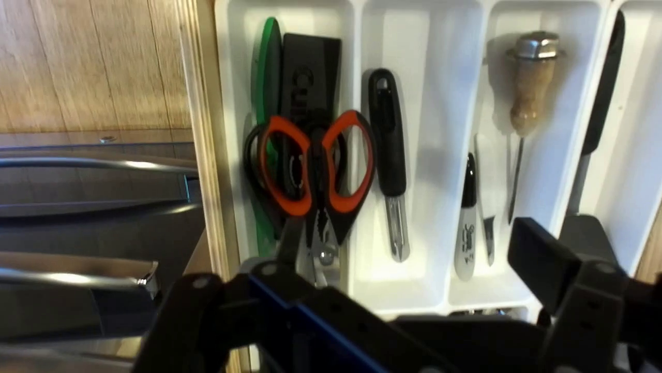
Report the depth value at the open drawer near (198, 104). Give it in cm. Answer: 23.6 cm
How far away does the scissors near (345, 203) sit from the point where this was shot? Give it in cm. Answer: 30.2 cm
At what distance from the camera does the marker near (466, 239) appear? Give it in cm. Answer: 36.6 cm
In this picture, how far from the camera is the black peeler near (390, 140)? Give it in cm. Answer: 32.5 cm
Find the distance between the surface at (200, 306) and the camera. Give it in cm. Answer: 9.6 cm
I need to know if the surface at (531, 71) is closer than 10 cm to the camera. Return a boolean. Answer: false
